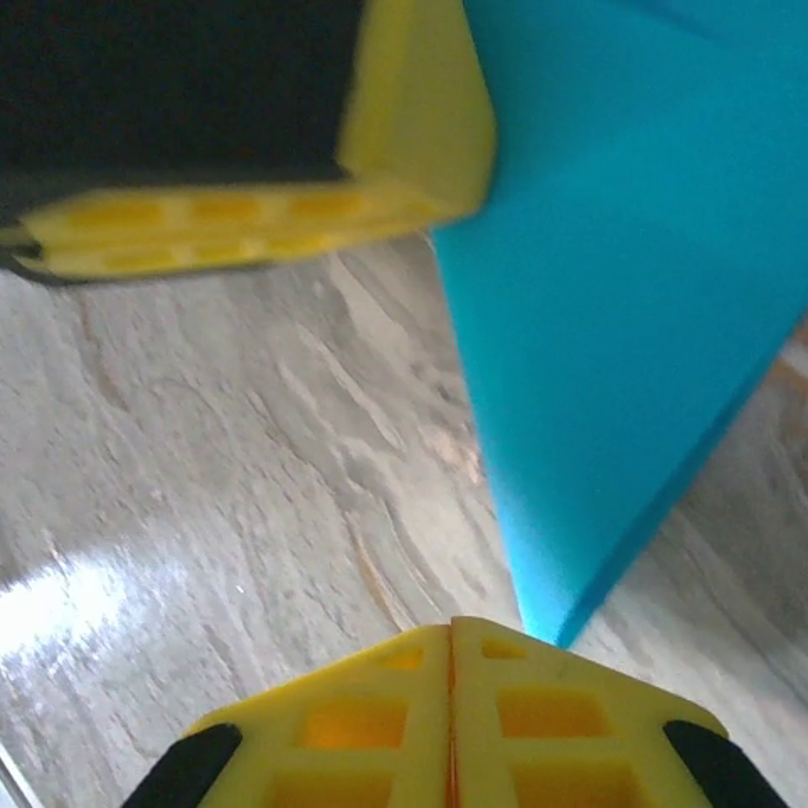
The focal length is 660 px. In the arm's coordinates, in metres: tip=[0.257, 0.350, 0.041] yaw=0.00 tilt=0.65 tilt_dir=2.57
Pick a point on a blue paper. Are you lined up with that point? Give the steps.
Blue paper: at (701, 155)
Spot straight below the gripper: (523, 599)
Offset right in the picture ≈ 0.028 m
Offset up in the picture ≈ 0.069 m
Picture right, in the arm's axes = (cos(yaw), sin(yaw)) = (cos(0.00), sin(0.00)) = (1.000, 0.000)
Picture up, in the arm's axes = (-sin(yaw), cos(yaw)) = (0.000, 1.000)
Move = offset right × picture right + offset up × picture up = 0.028 × (1.000, 0.000) + 0.069 × (0.000, 1.000) = (0.028, 0.069) m
New position = tip + move = (0.257, 0.350) + (0.028, 0.069) = (0.285, 0.419) m
Length of the move = √(0.028² + 0.069²) = 0.074 m
Lined up (within 0.02 m)? 0.074 ≥ 0.02, so no
